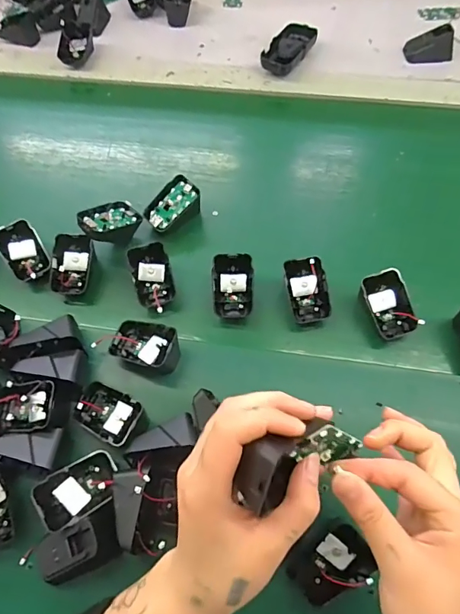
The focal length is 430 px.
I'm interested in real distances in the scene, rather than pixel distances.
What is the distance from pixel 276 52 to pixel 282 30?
0.06 metres

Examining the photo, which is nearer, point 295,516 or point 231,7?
point 295,516

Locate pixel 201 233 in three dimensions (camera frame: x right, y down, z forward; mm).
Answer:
(-36, -92, 542)

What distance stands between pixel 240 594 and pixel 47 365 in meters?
0.27

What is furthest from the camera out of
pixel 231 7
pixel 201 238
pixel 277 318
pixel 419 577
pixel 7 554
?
pixel 231 7

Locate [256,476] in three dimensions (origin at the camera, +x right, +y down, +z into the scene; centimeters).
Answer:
(1.4, 8.8, 22.5)

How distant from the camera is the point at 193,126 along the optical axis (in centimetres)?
62.2

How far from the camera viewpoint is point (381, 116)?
0.60 metres

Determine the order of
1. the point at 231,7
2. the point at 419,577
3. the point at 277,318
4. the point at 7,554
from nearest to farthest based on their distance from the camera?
the point at 419,577 → the point at 7,554 → the point at 277,318 → the point at 231,7

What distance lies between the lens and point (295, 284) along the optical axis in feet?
1.55

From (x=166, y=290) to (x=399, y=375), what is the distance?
0.863 feet

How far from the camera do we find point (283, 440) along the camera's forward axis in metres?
0.23

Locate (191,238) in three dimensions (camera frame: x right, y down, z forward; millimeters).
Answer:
(-48, -85, 539)

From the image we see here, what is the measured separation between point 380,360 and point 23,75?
26.65 inches

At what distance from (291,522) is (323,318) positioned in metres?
0.27

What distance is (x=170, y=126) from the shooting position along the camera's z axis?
62.6cm

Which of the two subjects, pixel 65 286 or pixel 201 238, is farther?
pixel 201 238

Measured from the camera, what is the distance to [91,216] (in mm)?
488

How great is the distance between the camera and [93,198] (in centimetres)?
58.5

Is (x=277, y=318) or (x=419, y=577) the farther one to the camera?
(x=277, y=318)

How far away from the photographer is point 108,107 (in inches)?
25.73

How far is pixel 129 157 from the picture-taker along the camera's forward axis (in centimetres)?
59.7

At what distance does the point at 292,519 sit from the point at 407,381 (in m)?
0.25
